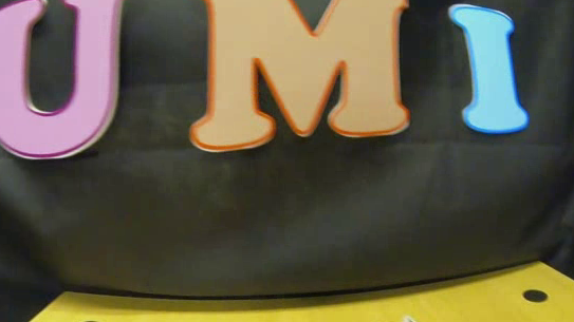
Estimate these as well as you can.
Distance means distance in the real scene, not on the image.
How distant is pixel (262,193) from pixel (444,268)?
about 395 millimeters
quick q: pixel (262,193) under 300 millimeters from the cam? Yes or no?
no
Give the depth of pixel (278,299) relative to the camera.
about 587 millimeters
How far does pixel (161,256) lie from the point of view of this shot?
about 492 millimeters
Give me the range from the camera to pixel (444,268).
about 578 millimeters
